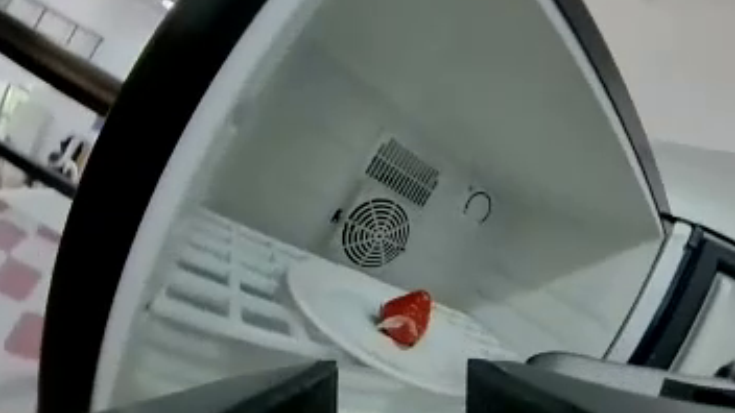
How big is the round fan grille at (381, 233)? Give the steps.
Physical size: about 7.5 cm
Opposite edges: (343, 233), (408, 233)
Size in pixels = 408 - 343 = 65 px
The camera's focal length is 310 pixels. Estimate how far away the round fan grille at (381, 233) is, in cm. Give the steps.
Depth = focal length * physical size / size in pixels = 310 * 7.5 / 65 = 35.8 cm
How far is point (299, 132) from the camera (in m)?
0.282
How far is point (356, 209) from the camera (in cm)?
32.3
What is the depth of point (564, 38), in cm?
13.0
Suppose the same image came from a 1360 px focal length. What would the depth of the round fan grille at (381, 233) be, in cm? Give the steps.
Depth = focal length * physical size / size in pixels = 1360 * 7.5 / 65 = 156.9 cm
